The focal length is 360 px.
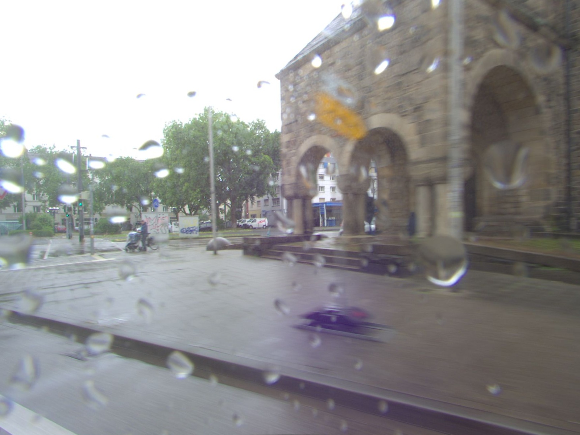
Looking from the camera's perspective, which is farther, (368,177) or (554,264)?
(368,177)

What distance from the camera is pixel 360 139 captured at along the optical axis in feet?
15.4

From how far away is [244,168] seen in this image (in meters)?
56.0

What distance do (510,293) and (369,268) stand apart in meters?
2.78

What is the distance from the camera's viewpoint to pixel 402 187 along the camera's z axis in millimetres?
15845

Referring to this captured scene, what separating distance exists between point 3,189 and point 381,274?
44.8 ft

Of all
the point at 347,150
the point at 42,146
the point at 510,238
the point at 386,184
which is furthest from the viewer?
the point at 42,146

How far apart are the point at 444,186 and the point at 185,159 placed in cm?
5562

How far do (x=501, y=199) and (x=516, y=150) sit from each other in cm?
160

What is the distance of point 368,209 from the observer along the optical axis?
12.4 meters

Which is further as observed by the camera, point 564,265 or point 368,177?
point 368,177

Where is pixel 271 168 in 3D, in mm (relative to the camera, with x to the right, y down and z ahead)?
(-2977, -7465, 56224)

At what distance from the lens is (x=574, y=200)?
1209cm

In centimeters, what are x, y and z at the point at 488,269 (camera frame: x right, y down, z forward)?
(420, 105, 755)

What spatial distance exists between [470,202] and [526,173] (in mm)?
2701

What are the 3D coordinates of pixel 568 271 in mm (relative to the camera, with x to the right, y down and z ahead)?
(4853, 908, 6236)

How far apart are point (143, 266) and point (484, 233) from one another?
11.7m

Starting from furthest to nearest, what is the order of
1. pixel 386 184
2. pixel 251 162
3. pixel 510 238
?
pixel 251 162 → pixel 386 184 → pixel 510 238

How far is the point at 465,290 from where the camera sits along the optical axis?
6.10 metres

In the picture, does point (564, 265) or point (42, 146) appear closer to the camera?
point (564, 265)

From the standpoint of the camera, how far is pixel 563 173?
1187cm

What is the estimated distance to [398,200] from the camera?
16.1m

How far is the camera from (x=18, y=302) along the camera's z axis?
6612 millimetres
